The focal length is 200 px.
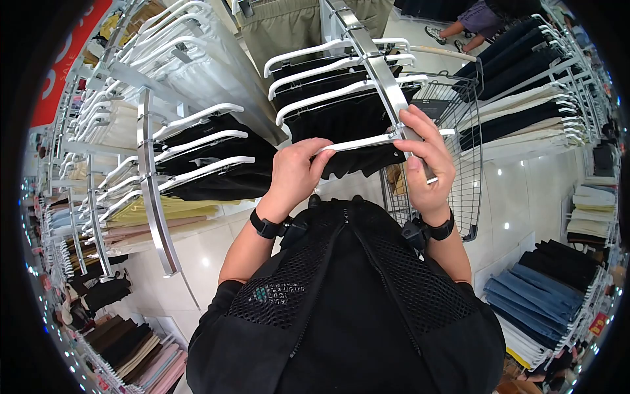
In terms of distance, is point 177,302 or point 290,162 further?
point 177,302

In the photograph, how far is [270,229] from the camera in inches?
13.67

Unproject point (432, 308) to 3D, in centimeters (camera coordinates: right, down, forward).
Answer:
(12.5, 12.9, 19.4)

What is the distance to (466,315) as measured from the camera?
18.6 centimetres

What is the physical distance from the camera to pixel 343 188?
1499 mm

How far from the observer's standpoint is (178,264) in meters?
0.283

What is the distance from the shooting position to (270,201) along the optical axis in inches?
13.27

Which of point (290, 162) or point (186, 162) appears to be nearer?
point (290, 162)

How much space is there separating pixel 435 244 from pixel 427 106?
2.434 ft

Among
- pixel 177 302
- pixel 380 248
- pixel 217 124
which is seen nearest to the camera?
pixel 380 248

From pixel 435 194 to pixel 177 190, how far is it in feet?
1.953

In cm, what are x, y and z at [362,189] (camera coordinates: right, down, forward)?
(26.1, -9.6, 150.6)

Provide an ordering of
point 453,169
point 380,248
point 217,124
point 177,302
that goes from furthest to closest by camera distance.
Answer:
point 177,302
point 217,124
point 380,248
point 453,169

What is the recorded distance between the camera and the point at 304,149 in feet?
1.032

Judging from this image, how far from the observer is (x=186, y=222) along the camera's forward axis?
3.347 feet

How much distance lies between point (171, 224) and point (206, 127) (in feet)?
2.722

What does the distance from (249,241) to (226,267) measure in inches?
3.74

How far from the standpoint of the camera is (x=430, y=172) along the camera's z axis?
0.246 meters

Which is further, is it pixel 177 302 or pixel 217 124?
pixel 177 302

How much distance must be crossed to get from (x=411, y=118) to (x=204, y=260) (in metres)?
1.898

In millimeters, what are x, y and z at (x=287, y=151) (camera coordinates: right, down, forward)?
(-66, -82, 317)

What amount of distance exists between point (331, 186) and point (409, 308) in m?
1.297

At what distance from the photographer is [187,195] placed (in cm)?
50.2
